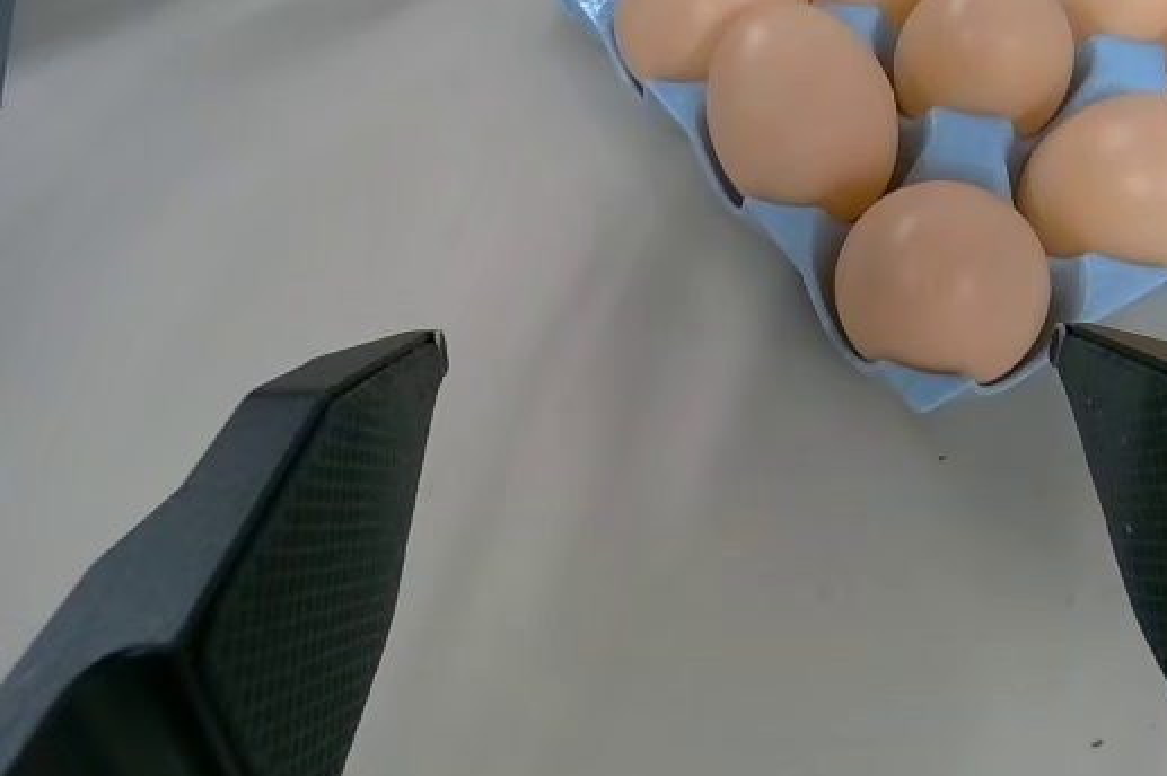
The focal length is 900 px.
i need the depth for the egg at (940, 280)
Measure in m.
Looks like 0.159m.
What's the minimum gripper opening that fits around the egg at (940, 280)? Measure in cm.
The egg at (940, 280): about 3.9cm.
